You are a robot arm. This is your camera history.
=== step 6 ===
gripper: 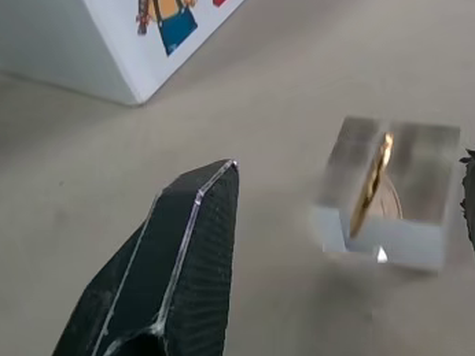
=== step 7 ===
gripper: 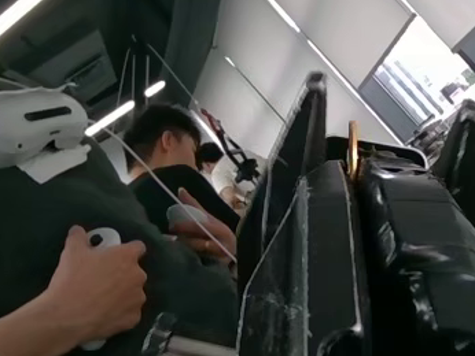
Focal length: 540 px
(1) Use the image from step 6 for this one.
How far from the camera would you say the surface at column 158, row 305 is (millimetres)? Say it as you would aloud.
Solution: Sixty-six millimetres.
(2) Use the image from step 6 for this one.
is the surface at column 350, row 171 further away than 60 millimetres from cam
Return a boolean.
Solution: True
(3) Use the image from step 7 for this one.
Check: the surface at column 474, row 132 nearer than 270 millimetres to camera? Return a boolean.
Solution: True
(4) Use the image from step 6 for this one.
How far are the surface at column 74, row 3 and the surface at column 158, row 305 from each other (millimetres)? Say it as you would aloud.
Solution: One hundred twenty-four millimetres.
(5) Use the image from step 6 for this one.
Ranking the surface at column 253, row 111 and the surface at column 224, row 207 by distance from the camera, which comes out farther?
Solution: The surface at column 253, row 111.
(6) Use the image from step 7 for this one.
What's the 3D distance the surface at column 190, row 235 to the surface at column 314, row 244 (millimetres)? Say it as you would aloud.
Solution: Eight hundred sixteen millimetres.
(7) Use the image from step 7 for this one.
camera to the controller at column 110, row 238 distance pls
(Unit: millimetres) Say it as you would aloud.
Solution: Six hundred sixty millimetres.
